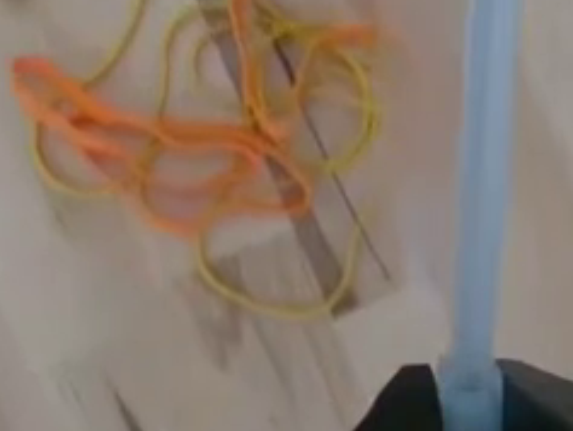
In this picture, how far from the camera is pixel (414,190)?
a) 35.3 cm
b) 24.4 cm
b
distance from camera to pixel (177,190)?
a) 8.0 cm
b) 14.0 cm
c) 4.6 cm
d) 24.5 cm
d
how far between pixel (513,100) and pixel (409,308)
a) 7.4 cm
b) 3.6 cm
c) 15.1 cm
a
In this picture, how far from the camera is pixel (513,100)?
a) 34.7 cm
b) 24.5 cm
b
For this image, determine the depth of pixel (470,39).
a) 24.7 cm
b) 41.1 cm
a
